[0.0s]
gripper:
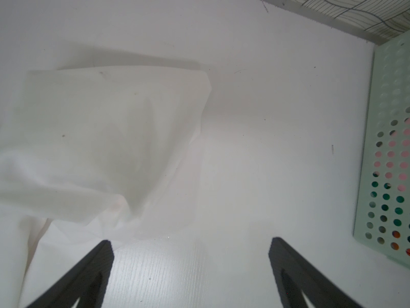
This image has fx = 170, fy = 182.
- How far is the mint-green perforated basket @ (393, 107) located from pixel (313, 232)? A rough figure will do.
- 0.21 metres
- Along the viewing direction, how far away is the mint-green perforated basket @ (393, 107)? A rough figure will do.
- 0.29 metres
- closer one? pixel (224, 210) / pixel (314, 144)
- pixel (224, 210)
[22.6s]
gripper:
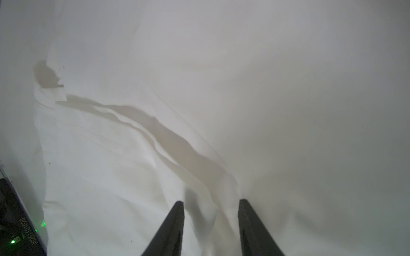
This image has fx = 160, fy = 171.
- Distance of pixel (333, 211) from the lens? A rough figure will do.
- 0.10 metres
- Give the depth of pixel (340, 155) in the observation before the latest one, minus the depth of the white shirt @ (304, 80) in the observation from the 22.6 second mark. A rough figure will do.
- 0.22 metres
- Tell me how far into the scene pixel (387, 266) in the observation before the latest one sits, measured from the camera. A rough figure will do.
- 0.34 metres
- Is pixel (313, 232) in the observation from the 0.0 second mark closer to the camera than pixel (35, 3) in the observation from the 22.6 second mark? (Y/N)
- N
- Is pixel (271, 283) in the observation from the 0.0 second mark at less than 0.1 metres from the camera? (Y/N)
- N
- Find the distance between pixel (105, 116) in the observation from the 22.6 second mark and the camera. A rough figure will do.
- 0.15 metres
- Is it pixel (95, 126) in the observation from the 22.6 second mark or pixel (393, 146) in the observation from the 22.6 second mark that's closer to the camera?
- pixel (393, 146) in the observation from the 22.6 second mark
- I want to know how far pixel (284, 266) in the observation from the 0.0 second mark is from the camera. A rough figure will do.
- 0.09 metres
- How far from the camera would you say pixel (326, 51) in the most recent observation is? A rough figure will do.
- 0.09 metres
